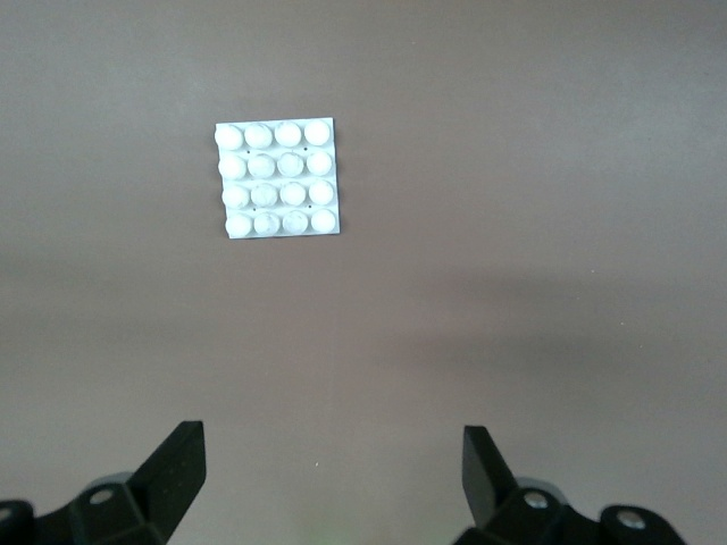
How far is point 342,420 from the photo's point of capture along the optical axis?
0.57m

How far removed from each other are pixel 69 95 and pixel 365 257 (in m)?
0.37

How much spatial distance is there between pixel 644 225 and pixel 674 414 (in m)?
0.26

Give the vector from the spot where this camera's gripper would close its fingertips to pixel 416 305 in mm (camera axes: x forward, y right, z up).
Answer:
(365, 71, 22)

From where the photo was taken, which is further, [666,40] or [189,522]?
[189,522]

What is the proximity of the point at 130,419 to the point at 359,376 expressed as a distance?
305mm

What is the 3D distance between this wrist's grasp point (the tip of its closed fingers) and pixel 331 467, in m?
0.46

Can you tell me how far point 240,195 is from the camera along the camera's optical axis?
1.590 feet

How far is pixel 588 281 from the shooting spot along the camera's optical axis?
1.707 feet

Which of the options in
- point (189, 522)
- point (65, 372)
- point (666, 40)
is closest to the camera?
point (666, 40)

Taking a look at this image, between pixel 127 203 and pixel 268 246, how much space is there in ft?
0.55

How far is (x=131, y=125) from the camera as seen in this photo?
48.1cm

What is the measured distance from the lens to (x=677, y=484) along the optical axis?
0.58 meters

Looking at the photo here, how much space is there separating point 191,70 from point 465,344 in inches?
17.31

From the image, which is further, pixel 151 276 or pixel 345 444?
pixel 345 444

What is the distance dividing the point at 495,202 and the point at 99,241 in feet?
1.52

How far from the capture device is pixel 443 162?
0.49 m

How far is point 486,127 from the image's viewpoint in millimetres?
480

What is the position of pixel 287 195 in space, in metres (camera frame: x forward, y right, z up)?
(0.485, -0.086, 0.086)

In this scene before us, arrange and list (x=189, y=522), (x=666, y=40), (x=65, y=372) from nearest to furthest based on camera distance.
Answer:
1. (x=666, y=40)
2. (x=65, y=372)
3. (x=189, y=522)

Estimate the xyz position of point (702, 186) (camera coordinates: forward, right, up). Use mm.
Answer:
(494, 381, 99)

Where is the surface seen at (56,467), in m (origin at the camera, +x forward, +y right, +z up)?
(0.584, -0.416, -0.259)

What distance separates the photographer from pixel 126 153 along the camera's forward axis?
0.49m

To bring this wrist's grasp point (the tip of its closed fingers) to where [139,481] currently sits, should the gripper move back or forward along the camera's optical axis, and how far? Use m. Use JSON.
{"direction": "back", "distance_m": 0.051}

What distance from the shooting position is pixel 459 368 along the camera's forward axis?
54.7 cm

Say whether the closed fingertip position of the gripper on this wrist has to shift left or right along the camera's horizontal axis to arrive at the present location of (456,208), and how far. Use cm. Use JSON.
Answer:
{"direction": "right", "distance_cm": 11.3}

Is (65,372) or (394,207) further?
(65,372)
